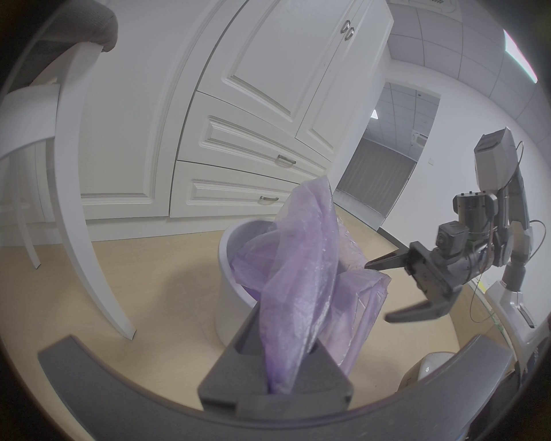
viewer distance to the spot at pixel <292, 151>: 22.8 inches.
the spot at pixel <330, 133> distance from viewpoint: 26.3 inches.
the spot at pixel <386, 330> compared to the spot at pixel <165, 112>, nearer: The spot at pixel <165, 112>.
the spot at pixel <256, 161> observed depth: 19.8 inches.
